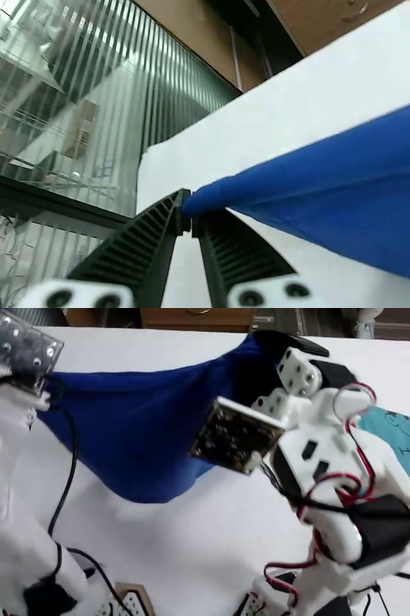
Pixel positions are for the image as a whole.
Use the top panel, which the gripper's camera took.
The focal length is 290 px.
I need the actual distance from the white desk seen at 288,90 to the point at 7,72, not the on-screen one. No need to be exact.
59 centimetres

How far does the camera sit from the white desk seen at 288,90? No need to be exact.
51 centimetres

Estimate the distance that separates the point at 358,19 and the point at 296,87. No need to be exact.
88 centimetres

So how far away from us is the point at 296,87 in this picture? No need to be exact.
51 centimetres

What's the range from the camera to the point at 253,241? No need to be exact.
10 centimetres

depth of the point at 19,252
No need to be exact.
51 centimetres

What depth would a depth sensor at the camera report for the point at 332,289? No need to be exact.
34 centimetres

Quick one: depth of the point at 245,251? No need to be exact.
9 centimetres

